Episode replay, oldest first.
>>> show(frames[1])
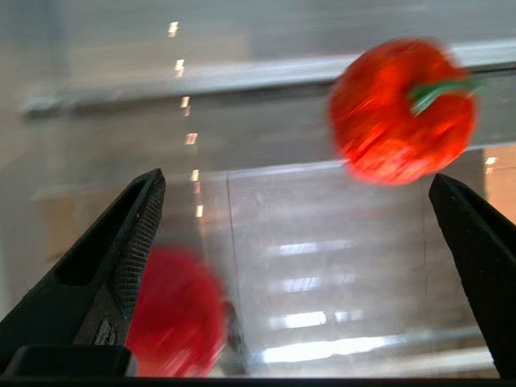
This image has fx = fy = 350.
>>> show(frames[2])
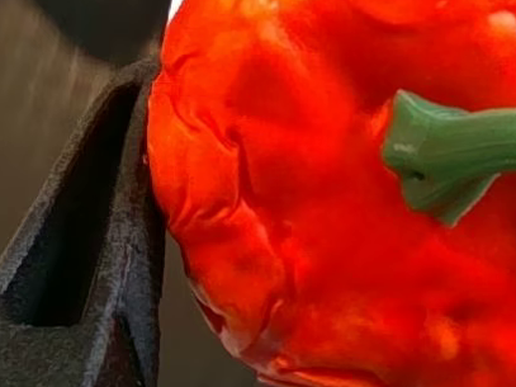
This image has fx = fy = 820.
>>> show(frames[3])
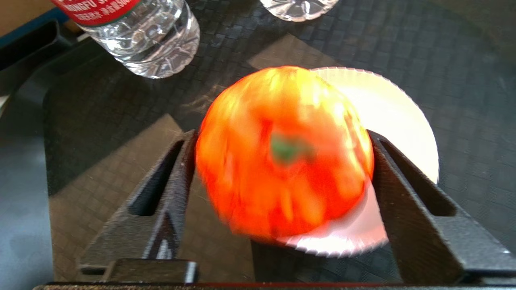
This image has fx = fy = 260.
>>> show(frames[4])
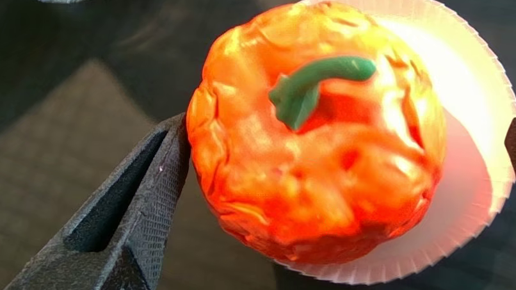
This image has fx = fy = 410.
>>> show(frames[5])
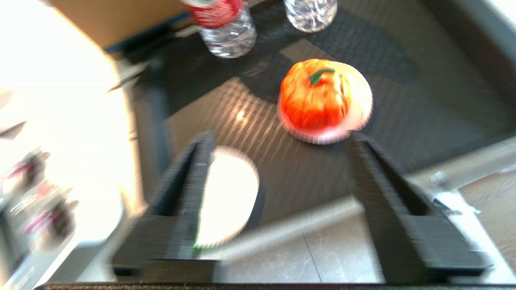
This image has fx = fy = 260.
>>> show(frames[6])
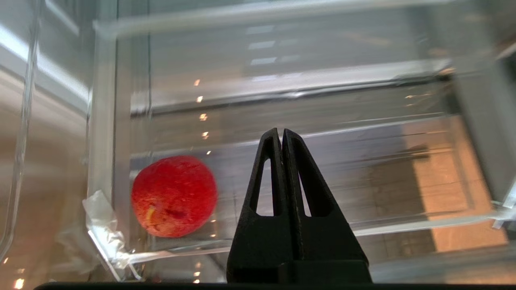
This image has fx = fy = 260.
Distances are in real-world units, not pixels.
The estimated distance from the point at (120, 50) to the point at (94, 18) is 5.8 centimeters.
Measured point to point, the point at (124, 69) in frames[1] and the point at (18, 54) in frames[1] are 6.6 centimeters apart.
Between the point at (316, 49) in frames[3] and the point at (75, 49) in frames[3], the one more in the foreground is the point at (316, 49) in frames[3].
